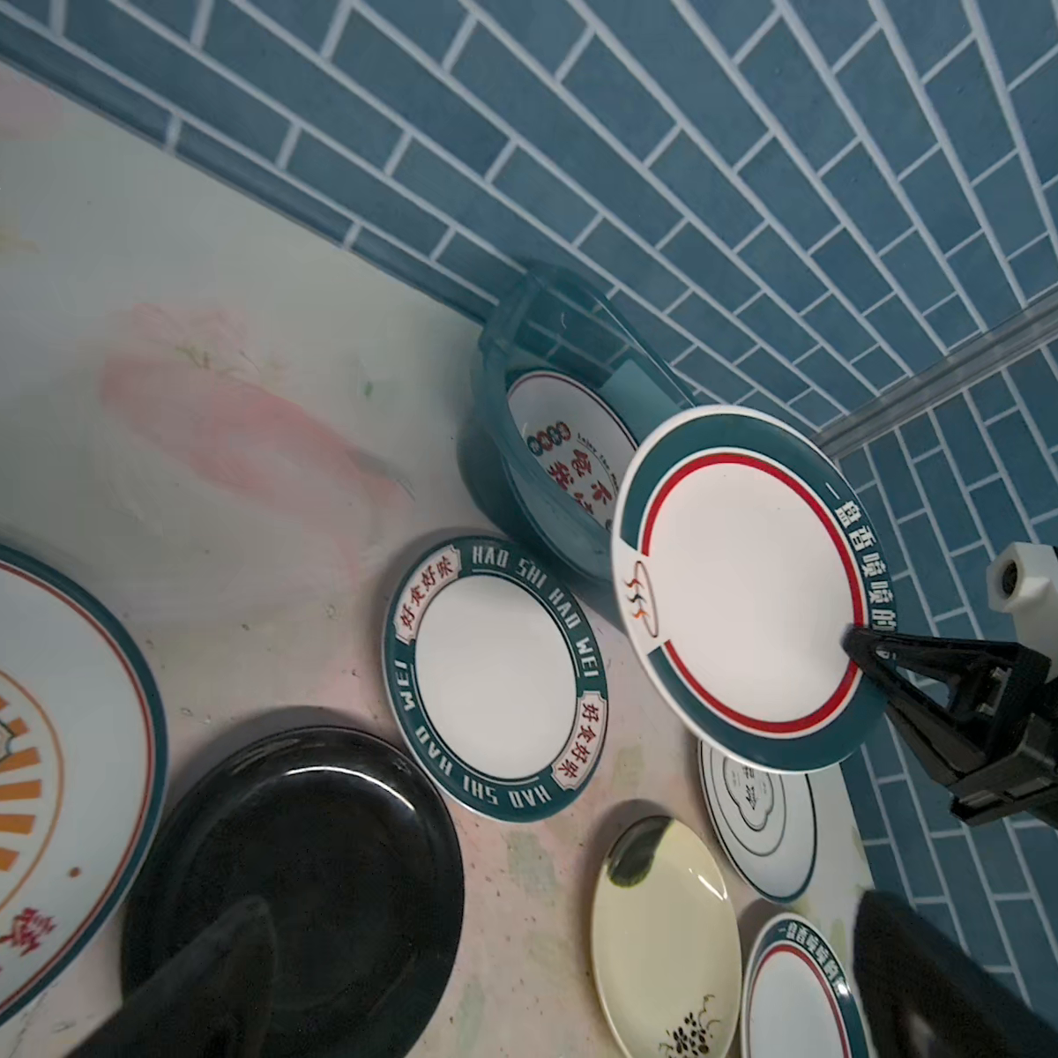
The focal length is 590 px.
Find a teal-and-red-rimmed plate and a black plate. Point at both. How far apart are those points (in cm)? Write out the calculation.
Teal-and-red-rimmed plate: at (752, 570), depth: about 31.4 cm
Black plate: at (316, 824), depth: about 28.9 cm
Offset in the image plane: about 24.8 cm
Depth offset = 31.4 - 28.9 = 2.5 cm
Distance = sqrt(offset in the image plane^2 + depth offset^2) = sqrt(24.8^2 + 2.5^2) = 24.9 cm
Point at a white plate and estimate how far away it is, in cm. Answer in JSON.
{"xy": [763, 817], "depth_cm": 56.2}
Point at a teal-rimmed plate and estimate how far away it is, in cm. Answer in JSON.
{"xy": [493, 659], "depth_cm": 40.9}
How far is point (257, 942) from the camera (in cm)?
8.7
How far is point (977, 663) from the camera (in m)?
0.29
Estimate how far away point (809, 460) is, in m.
0.33
